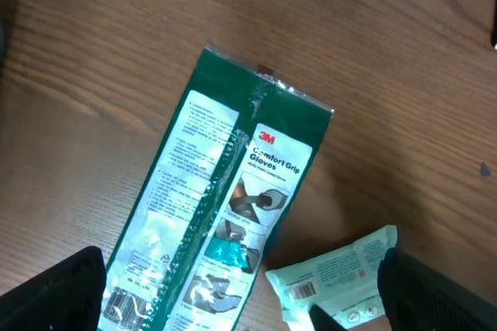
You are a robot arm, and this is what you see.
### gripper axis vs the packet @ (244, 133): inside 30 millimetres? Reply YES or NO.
NO.

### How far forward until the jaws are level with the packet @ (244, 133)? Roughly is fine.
8 inches.

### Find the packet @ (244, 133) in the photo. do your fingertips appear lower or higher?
Lower.

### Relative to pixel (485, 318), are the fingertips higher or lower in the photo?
Higher.

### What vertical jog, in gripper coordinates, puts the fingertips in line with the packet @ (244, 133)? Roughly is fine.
Down 2 inches.

